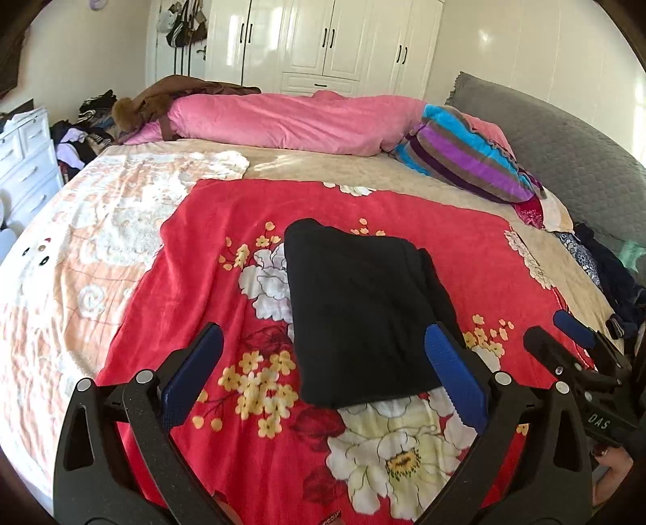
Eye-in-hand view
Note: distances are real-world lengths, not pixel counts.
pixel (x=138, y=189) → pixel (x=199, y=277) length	391 mm
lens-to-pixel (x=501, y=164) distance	653 mm
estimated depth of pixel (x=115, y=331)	235 mm
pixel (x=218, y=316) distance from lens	288 mm
